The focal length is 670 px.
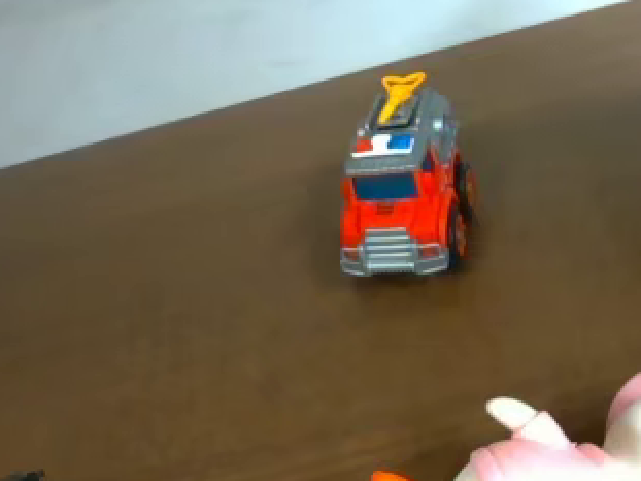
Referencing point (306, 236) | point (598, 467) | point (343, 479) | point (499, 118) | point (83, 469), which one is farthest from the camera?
point (499, 118)

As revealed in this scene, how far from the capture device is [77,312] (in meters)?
0.420

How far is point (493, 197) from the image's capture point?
1.278 feet

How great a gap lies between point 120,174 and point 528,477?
45.3 cm

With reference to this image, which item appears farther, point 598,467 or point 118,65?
point 118,65

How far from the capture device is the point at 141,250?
1.500 feet

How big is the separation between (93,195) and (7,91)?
0.146m

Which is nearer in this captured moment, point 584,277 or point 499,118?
point 584,277

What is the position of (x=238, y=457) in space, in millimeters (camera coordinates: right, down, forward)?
(-35, 94, 291)

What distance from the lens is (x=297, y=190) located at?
1.506ft

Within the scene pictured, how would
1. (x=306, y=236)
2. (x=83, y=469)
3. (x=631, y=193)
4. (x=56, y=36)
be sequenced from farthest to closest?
(x=56, y=36), (x=306, y=236), (x=631, y=193), (x=83, y=469)

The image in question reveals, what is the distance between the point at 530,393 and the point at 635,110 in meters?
0.238

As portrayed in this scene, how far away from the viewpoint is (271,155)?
0.512m

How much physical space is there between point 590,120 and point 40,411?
36.8cm

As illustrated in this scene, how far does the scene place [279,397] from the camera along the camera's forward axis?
312mm

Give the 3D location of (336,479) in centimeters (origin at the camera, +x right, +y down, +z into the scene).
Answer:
(0.7, 9.7, 26.7)

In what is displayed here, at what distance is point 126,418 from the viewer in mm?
332

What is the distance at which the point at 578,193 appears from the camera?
0.369m

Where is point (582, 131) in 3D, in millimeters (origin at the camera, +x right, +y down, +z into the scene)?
(168, -70, 419)

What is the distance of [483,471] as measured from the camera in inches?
7.69

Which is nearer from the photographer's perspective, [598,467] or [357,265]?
[598,467]

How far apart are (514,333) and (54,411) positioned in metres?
0.236

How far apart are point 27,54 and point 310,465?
46.9cm
